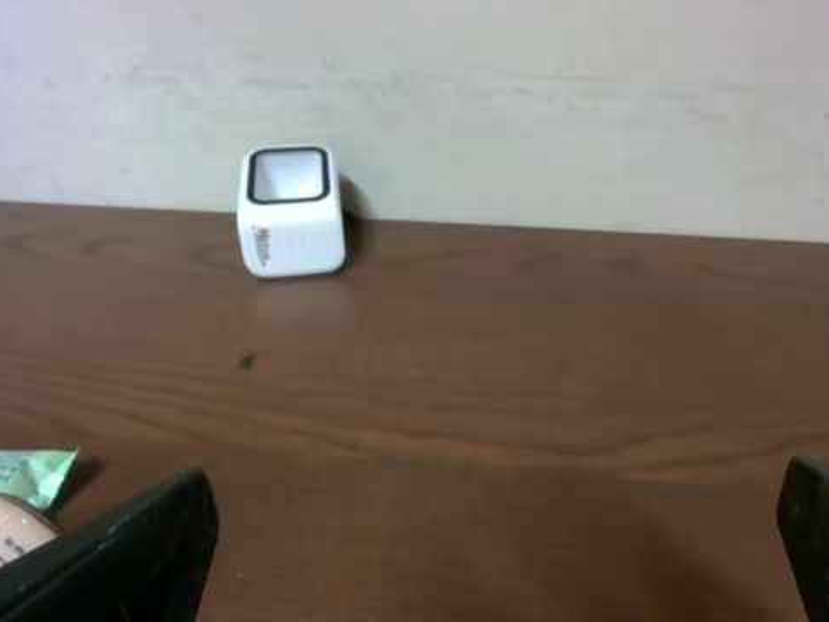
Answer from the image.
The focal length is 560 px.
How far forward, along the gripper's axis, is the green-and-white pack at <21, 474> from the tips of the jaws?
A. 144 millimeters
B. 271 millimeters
A
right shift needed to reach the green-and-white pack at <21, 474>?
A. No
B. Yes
A
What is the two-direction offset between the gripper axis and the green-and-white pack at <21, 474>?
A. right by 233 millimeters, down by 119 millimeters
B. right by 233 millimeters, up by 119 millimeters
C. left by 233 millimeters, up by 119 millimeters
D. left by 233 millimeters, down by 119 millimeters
D
